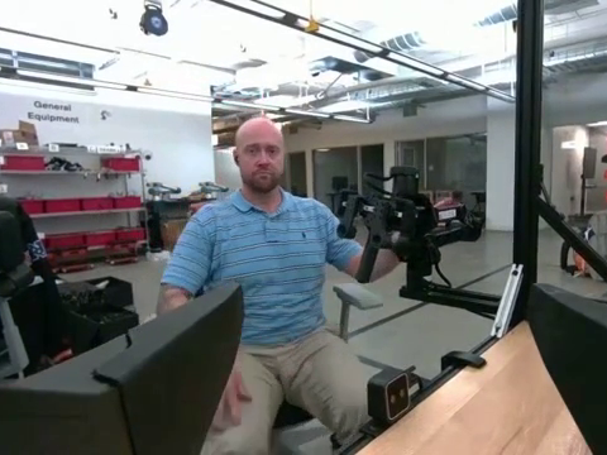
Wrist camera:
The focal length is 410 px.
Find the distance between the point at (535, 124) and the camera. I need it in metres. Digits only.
0.70
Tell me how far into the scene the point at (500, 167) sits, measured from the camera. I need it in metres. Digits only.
5.08
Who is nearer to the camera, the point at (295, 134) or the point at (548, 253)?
point at (548, 253)
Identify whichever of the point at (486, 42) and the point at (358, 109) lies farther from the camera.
point at (358, 109)
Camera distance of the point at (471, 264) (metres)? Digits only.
4.01
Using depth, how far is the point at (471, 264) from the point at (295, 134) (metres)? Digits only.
2.80
